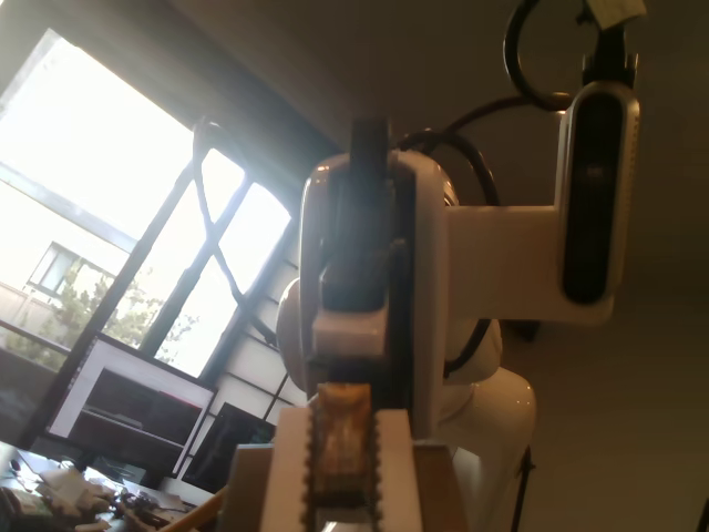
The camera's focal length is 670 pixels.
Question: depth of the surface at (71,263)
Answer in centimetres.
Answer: 279.4

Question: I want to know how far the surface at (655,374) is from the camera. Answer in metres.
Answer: 2.854

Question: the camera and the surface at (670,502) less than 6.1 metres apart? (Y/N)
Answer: Y

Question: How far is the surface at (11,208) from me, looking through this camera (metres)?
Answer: 2.662

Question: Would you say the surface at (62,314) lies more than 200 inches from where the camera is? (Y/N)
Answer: N

